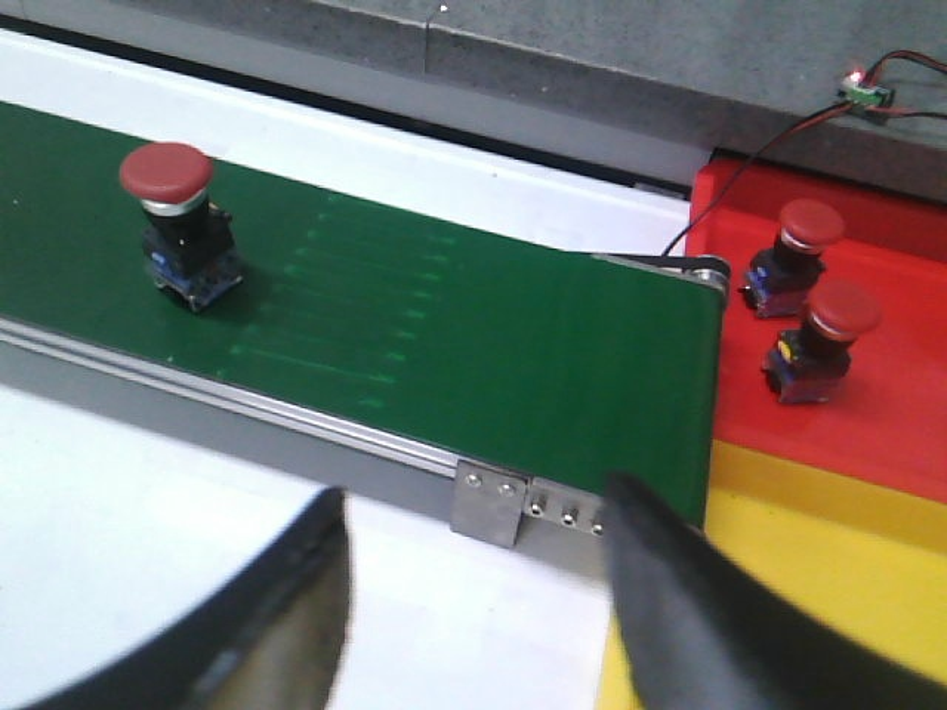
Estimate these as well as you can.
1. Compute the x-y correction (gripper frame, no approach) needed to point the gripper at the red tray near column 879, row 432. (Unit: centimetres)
23.9 cm right, 13.5 cm down.
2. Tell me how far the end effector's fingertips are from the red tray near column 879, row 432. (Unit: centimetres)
40.2 cm.
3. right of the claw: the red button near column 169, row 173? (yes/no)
No.
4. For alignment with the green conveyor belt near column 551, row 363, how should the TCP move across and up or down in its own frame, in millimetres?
37 mm right, 69 mm down.
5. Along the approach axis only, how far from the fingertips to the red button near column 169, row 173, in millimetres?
229 mm.
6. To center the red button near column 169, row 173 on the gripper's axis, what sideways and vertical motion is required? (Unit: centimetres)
13.7 cm left, 2.5 cm up.
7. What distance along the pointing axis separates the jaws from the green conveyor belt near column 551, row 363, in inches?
9.5 in.
